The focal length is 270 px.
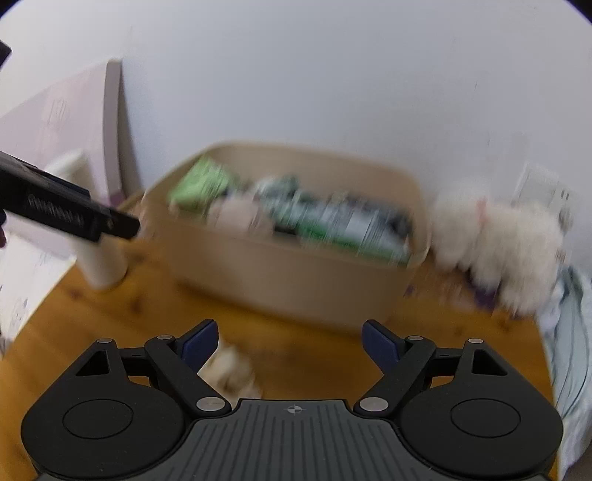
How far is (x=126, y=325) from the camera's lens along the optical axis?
0.277 metres

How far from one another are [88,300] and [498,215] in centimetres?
57.1

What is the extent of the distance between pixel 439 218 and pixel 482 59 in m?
0.264

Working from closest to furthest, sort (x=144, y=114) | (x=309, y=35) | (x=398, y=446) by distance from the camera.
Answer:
(x=398, y=446) → (x=309, y=35) → (x=144, y=114)

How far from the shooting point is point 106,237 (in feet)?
0.931

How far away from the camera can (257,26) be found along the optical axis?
1.018 ft

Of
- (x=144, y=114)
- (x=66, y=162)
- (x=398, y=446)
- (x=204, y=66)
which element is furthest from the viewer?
(x=144, y=114)

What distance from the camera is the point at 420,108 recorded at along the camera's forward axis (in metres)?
0.333

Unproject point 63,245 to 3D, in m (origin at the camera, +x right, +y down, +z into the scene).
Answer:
(-0.726, -0.047, 0.648)

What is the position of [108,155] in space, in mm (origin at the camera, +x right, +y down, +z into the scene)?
(-388, -220, 455)

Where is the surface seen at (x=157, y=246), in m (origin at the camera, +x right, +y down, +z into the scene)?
(-0.205, -0.020, 0.381)

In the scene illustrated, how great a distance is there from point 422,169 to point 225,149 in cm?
31.0

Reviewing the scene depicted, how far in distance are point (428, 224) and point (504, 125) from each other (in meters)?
0.271

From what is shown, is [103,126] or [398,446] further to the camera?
[103,126]

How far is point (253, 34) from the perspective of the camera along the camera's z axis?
1.049 feet

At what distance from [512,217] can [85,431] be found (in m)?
0.426

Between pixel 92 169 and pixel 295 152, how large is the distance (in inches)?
17.96

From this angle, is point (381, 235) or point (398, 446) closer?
point (398, 446)

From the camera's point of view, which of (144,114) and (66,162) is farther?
(144,114)

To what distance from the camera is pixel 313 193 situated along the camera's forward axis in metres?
0.386

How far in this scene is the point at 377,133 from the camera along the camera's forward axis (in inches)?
14.96

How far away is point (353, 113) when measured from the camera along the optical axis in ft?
1.218

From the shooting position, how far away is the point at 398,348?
0.095m
